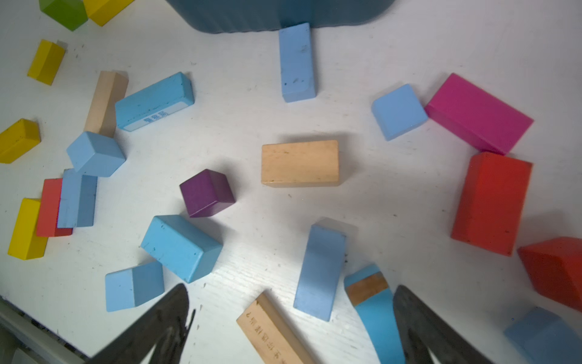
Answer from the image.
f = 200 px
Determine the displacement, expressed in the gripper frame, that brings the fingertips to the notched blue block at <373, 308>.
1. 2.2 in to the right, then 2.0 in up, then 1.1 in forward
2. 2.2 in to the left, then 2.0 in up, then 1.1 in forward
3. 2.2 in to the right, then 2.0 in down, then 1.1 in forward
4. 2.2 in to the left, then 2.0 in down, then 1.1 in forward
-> 3.
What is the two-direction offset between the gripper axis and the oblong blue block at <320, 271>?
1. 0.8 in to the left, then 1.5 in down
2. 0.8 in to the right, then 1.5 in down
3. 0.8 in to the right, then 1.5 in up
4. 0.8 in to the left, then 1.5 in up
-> 2.
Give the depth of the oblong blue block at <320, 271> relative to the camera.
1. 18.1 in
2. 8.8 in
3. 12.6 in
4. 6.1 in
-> 4.
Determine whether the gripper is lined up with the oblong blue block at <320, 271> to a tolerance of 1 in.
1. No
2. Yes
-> 1.
